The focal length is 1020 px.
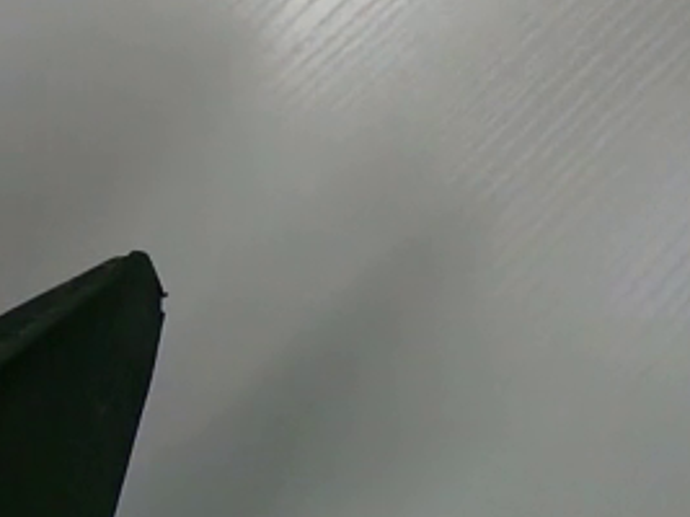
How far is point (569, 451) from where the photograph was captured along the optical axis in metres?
0.302

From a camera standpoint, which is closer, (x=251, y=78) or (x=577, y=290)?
(x=251, y=78)

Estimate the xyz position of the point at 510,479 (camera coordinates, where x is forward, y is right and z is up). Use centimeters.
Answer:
(30.1, 4.9, -6.5)

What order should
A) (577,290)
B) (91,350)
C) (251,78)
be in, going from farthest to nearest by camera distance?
(577,290) → (251,78) → (91,350)

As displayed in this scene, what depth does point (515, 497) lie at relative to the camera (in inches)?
11.90

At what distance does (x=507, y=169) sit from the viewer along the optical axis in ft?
0.928

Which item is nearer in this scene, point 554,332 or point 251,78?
point 251,78

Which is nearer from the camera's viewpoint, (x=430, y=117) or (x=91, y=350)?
(x=91, y=350)

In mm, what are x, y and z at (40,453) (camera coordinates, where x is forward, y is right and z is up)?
(120, -33, -21)

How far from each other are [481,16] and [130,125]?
0.321 feet

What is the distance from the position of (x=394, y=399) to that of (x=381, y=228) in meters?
0.049

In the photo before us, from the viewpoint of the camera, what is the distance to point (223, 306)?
28.1 centimetres

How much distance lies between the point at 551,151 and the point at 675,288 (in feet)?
0.190

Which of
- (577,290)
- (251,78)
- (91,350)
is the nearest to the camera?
(91,350)

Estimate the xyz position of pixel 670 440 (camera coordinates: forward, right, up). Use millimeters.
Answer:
(305, 99, -56)

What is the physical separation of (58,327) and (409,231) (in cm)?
16.8

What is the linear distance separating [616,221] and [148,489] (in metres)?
0.149

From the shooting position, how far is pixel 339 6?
26.9 cm

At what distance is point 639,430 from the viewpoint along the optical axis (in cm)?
30.3

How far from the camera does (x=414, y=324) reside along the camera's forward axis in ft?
0.946

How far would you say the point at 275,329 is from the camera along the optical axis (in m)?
0.284

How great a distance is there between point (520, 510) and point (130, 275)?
0.622 feet

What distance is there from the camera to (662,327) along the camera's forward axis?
298 mm
